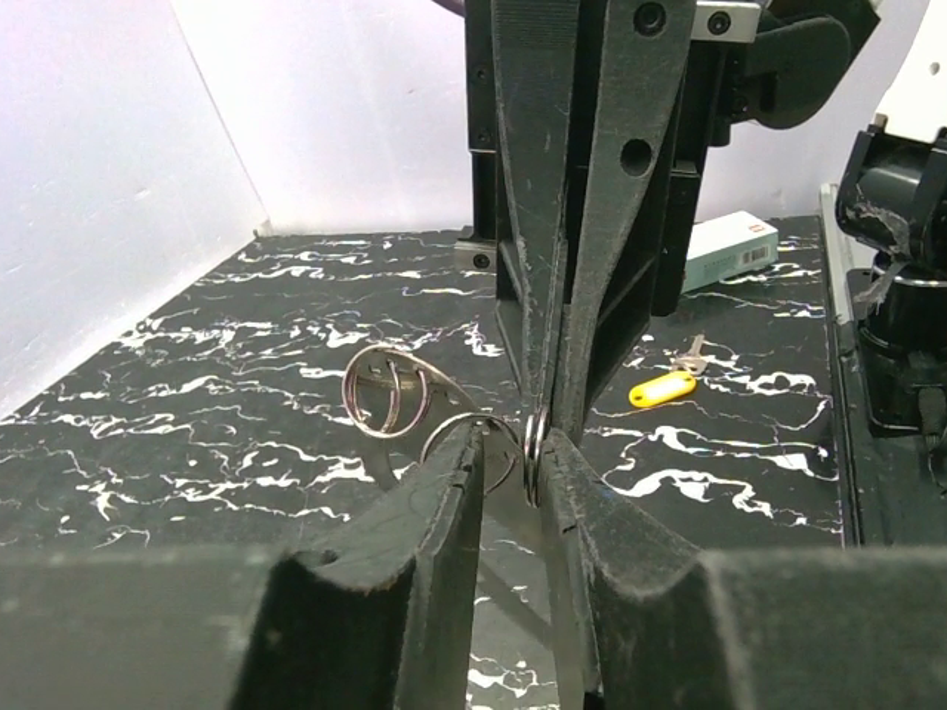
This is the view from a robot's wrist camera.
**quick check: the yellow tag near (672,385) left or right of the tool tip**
Right

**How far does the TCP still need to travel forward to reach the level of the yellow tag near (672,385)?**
~19.5 centimeters

